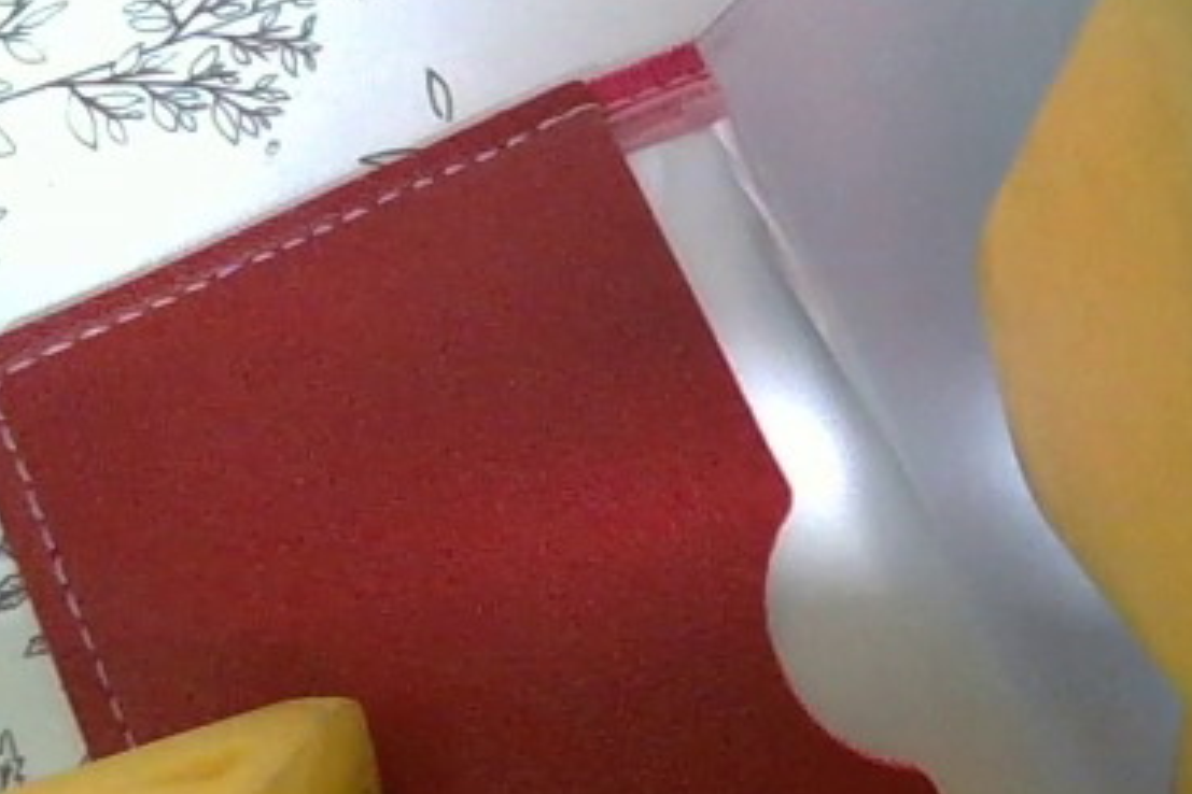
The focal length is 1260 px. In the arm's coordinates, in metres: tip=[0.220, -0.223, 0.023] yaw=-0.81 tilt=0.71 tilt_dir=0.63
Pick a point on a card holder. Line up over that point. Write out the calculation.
Card holder: pixel (421, 485)
Going straight down, the gripper lands at: (768, 743)
Error right in the image ≈ -0.028 m
Error up in the image ≈ 0.021 m
Image right, in the arm's axes = (cos(yaw), sin(yaw)) = (cos(-0.81), sin(-0.81)) = (0.689, -0.724)
Image up, in the arm's axes = (-sin(yaw), cos(yaw)) = (0.724, 0.689)
Move = error right × image right + error up × image up = -0.028 × (0.689, -0.724) + 0.021 × (0.724, 0.689) = (-0.004, 0.035) m
New position = tip + move = (0.220, -0.223) + (-0.004, 0.035) = (0.216, -0.188) m
Length of the move = √((-0.004)² + 0.035²) = 0.035 m
Lined up before the move (within 0.02 m)? 0.035 ≥ 0.02, so no
